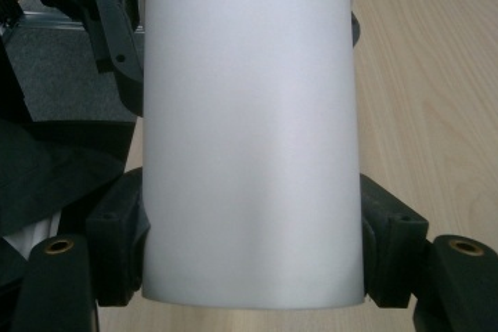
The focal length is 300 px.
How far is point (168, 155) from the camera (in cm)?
7.4
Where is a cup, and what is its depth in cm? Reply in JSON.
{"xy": [252, 139], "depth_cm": 6.8}
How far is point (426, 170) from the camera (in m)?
0.22
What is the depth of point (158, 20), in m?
0.08
